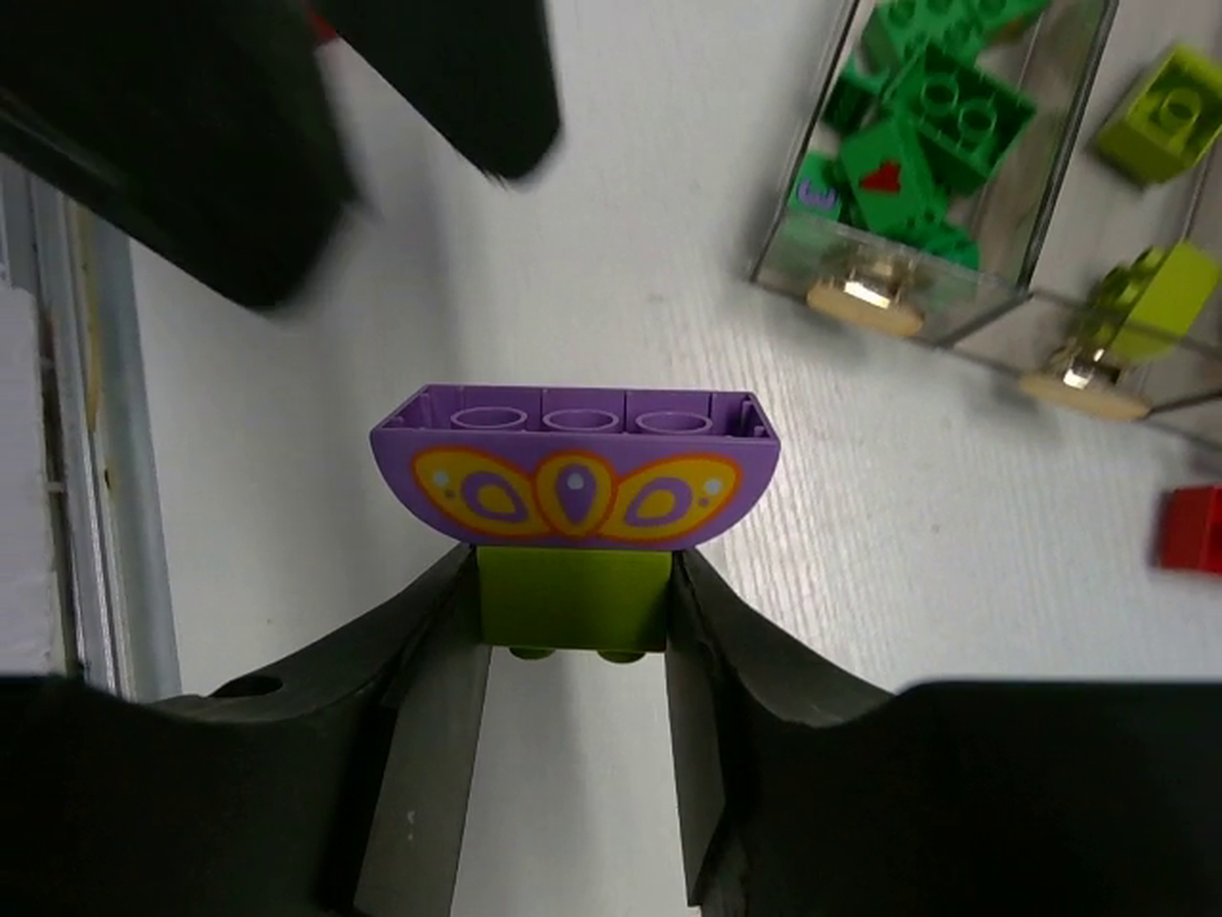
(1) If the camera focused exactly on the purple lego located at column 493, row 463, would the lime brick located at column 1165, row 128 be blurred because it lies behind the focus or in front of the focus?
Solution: Behind the focus
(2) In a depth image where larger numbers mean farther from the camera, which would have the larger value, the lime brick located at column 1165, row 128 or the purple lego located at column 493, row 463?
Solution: The lime brick
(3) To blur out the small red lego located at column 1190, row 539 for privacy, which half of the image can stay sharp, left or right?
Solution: Left
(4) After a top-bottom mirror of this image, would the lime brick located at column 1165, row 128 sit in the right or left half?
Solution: Right
